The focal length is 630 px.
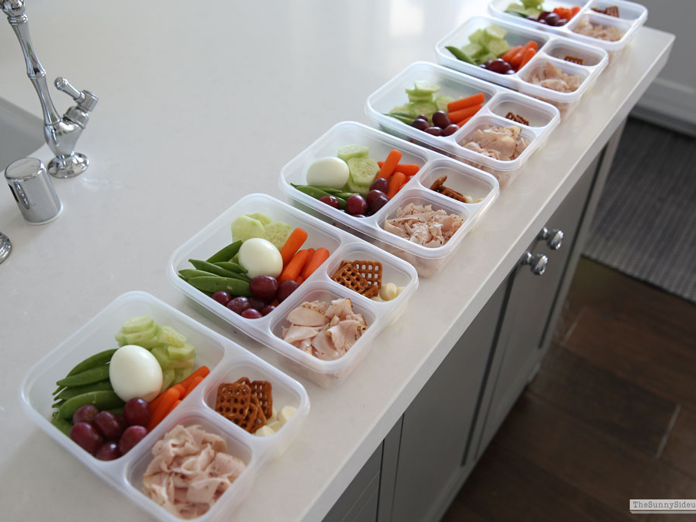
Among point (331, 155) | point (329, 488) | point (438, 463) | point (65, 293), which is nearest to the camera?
point (329, 488)

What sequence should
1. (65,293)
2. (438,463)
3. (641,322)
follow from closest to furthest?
(65,293)
(438,463)
(641,322)

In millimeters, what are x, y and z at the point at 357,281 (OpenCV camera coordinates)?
(13, 27, 839)

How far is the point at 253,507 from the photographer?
674mm

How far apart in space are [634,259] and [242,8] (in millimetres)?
1541

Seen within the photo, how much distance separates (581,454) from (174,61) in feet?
4.70

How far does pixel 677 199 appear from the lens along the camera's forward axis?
2388 mm

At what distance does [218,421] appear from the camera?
697mm

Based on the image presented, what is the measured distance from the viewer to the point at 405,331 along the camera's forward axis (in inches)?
33.1

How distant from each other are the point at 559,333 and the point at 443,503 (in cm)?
76

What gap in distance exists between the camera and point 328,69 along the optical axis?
1.29 m

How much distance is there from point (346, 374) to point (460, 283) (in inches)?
8.9

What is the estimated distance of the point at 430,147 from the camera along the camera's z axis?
1071 millimetres

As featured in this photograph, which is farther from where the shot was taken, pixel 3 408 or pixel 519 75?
pixel 519 75

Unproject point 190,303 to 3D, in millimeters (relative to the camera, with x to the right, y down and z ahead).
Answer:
(-213, 58, 861)

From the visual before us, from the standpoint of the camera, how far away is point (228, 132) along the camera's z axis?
1.14 metres

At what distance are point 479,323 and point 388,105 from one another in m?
0.43

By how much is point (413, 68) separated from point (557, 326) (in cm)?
115

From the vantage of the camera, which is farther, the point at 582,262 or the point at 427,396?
the point at 582,262

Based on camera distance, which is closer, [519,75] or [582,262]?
[519,75]

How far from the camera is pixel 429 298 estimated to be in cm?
88

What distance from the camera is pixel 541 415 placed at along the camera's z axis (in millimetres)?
1825

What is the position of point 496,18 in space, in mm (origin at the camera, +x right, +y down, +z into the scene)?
(307, -501, 1312)
